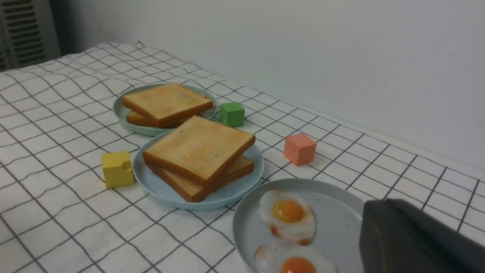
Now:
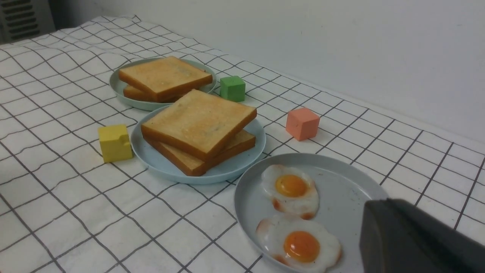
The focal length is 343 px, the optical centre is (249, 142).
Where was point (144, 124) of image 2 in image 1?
[146, 151]
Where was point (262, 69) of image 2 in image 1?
[261, 94]
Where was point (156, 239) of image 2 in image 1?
[156, 265]
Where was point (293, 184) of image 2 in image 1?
[290, 209]
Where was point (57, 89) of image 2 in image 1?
[62, 115]
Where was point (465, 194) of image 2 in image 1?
[458, 219]
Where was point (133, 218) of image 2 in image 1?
[134, 245]
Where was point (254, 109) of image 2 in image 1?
[253, 135]
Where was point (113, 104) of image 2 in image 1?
[116, 130]
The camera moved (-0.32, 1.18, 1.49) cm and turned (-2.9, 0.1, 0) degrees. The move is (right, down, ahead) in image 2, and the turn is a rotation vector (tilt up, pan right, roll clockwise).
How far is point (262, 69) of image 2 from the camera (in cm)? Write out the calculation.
Same point in image 1: (261, 94)
Lens distortion: small
With the camera's turn undone = (261, 94) rotated by (2.9, -0.1, 0) degrees = (260, 76)
Disparity in y = 76 - 69 = 7 px, too small to triangulate
Estimated depth: about 72.3 cm
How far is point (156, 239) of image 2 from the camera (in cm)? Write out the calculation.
Same point in image 1: (156, 265)
Lens distortion: small
With the camera's turn undone = (156, 265) rotated by (2.9, -0.1, 0) degrees = (157, 246)
Disparity in y = 246 - 239 = 7 px, too small to triangulate
Estimated depth: about 36.1 cm
